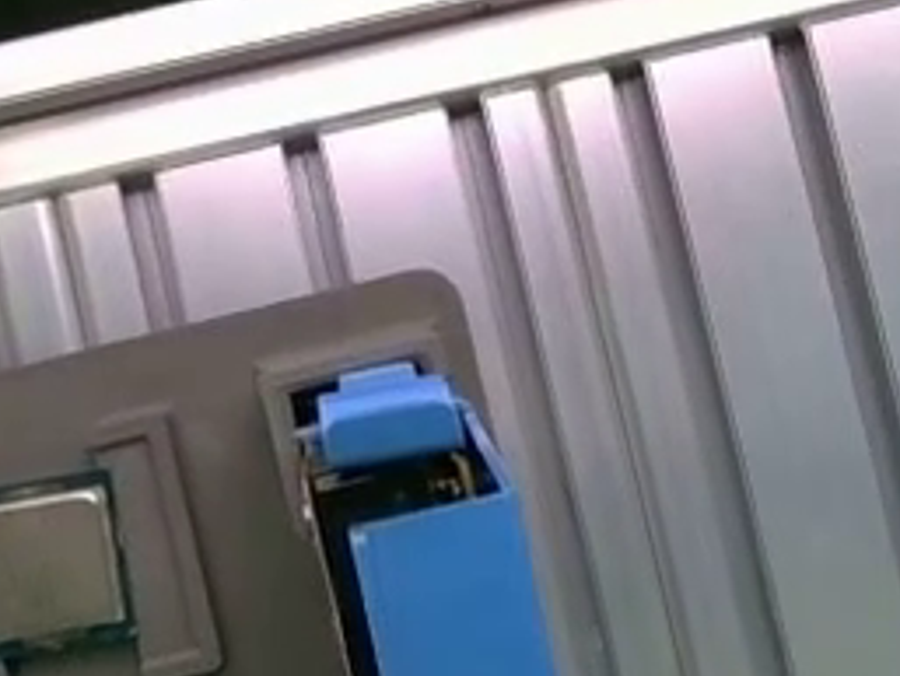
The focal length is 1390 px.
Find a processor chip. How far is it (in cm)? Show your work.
Position in the image: (33, 544)
Edges: (27, 486), (53, 648)
Apparent size = √((53 − 27)² + (648 − 486)²) = 164 px
Physical size ≈ 3.6 cm
Distance = focal length × physical size / apparent size = 1390 × 3.6 / 164 = 30.5 cm
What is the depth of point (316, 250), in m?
0.328
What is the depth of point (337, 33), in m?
0.331
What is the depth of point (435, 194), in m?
0.327
